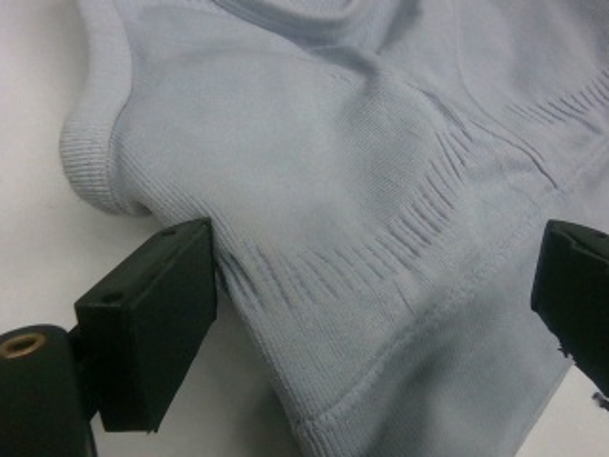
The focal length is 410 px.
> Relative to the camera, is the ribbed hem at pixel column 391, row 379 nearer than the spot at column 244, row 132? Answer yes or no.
Yes
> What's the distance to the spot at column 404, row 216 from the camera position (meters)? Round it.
About 0.17 meters
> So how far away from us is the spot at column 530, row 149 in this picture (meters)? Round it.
About 0.21 meters
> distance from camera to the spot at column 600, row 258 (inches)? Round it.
About 3 inches
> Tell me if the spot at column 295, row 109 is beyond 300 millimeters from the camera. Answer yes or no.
No
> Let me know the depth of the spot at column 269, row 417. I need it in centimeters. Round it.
About 12 centimeters
